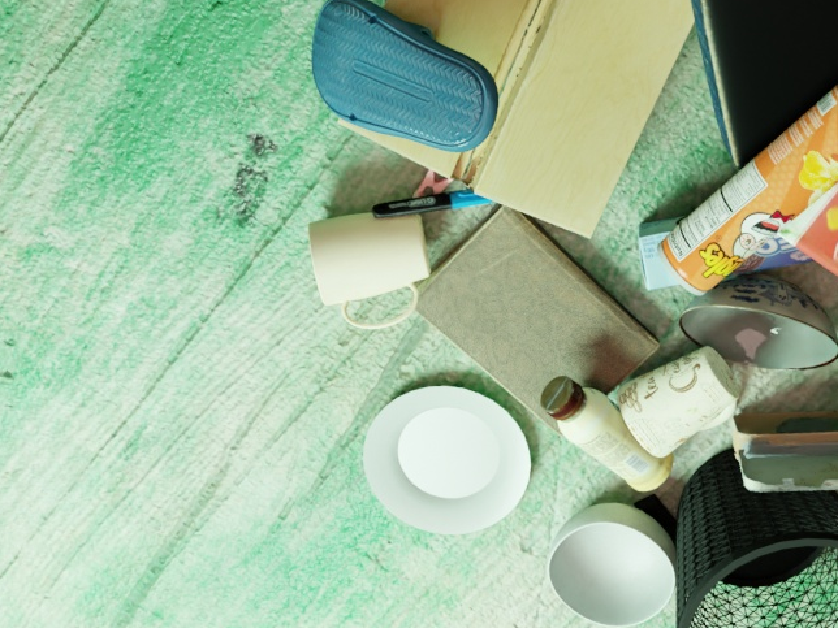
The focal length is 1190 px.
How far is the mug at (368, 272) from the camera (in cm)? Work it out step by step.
Edge pixels: (313, 271), (430, 271)
Physical size ~ 11.1 cm
Size in pixels = 430 - 313 = 117 px
Distance from the camera = focal length * physical size / size in pixels = 1190 * 11.1 / 117 = 112.9 cm
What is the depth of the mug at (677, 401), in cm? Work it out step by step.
Edge pixels: (627, 427), (733, 374)
Physical size ~ 11.7 cm
Size in pixels = sqrt((733 - 627)**2 + (427 - 374)**2) = 119 px
Distance from the camera = focal length * physical size / size in pixels = 1190 * 11.7 / 119 = 117.0 cm
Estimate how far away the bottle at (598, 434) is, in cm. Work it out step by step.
Edge pixels: (549, 381), (660, 486)
Physical size ~ 15.0 cm
Size in pixels = sqrt((660 - 549)**2 + (486 - 381)**2) = 153 px
Distance from the camera = focal length * physical size / size in pixels = 1190 * 15.0 / 153 = 116.7 cm
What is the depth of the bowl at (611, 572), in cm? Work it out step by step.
Edge pixels: (547, 564), (674, 565)
Physical size ~ 13.2 cm
Size in pixels = sqrt((674 - 547)**2 + (565 - 564)**2) = 127 px
Distance from the camera = focal length * physical size / size in pixels = 1190 * 13.2 / 127 = 123.7 cm
